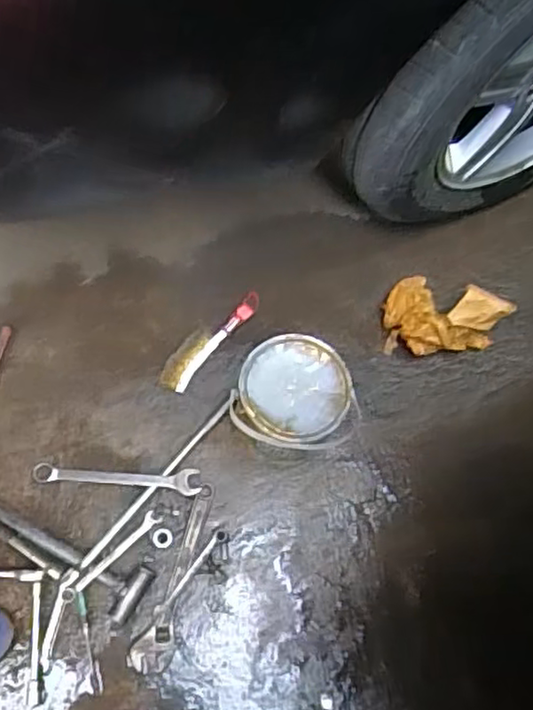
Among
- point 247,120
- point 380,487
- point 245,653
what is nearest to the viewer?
point 247,120

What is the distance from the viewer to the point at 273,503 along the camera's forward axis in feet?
3.614

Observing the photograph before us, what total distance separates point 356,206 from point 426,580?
2.190 ft

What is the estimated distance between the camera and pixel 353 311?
3.951ft

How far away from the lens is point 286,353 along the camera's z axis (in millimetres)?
985

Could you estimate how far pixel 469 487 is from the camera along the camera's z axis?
3.772 feet

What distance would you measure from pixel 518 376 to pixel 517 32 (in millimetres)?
610

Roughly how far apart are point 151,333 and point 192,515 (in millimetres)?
322

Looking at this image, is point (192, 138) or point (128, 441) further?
point (128, 441)

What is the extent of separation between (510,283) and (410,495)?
1.464ft

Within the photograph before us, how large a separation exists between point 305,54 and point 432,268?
57.8 centimetres

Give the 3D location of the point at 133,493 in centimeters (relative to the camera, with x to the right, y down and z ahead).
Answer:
(-21.5, 22.2, 105.8)

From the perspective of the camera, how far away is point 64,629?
0.986 meters

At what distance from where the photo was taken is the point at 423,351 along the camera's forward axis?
1179mm

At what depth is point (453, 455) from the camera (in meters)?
1.167

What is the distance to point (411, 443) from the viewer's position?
3.819 ft

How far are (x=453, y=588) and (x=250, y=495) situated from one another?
346mm

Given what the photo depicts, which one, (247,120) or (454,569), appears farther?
(454,569)

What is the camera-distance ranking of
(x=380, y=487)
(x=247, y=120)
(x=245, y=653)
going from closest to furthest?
(x=247, y=120) < (x=245, y=653) < (x=380, y=487)

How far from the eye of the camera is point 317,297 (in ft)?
3.947

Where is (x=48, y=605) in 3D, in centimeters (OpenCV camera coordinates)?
(-33.2, 38.1, 99.1)

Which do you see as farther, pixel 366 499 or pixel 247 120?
pixel 366 499

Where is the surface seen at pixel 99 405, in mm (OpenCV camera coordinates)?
(-286, 86, 1114)
